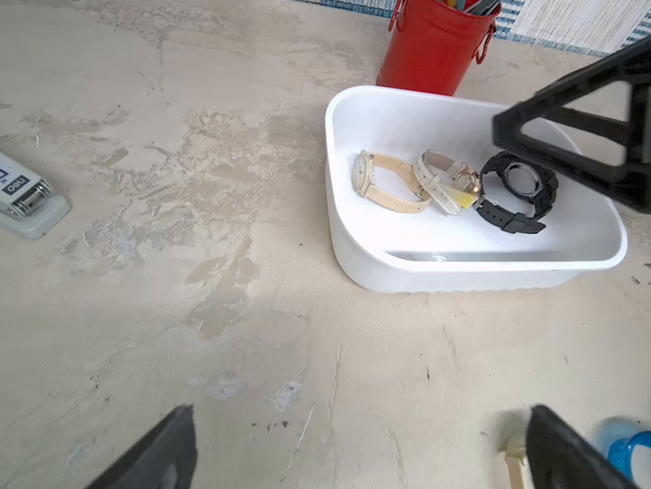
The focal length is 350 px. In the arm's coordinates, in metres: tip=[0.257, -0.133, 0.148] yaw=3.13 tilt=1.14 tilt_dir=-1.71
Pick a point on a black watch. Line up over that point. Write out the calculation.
Black watch: at (529, 179)
Spot straight below the gripper: (302, 463)
Error right in the picture ~ 0.195 m
Error up in the picture ~ 0.221 m
Picture right, in the arm's axes = (cos(yaw), sin(yaw)) = (cos(3.13), sin(3.13)) = (-1.000, 0.012)
Picture up, in the arm's axes = (-sin(yaw), cos(yaw)) = (-0.012, -1.000)
Move = error right * picture right + error up * picture up = 0.195 * (-1.000, 0.012) + 0.221 * (-0.012, -1.000) = (-0.198, -0.219) m
Goal = tip + move = (0.257, -0.133) + (-0.198, -0.219) = (0.059, -0.352) m
Distance to move = sqrt((-0.198)**2 + (-0.219)**2) = 0.295 m
Lined up before moving (within 0.02 m)? 0.295 >= 0.02, so no
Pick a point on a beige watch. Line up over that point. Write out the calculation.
Beige watch: at (367, 160)
Spot straight below the gripper: (302, 463)
Error right in the picture ~ 0.030 m
Error up in the picture ~ 0.203 m
Picture right, in the arm's axes = (cos(yaw), sin(yaw)) = (cos(3.13), sin(3.13)) = (-1.000, 0.012)
Picture up, in the arm's axes = (-sin(yaw), cos(yaw)) = (-0.012, -1.000)
Move = error right * picture right + error up * picture up = 0.030 * (-1.000, 0.012) + 0.203 * (-0.012, -1.000) = (-0.032, -0.203) m
Goal = tip + move = (0.257, -0.133) + (-0.032, -0.203) = (0.225, -0.336) m
Distance to move = sqrt((-0.032)**2 + (-0.203)**2) = 0.206 m
Lined up before moving (within 0.02 m)? 0.206 >= 0.02, so no
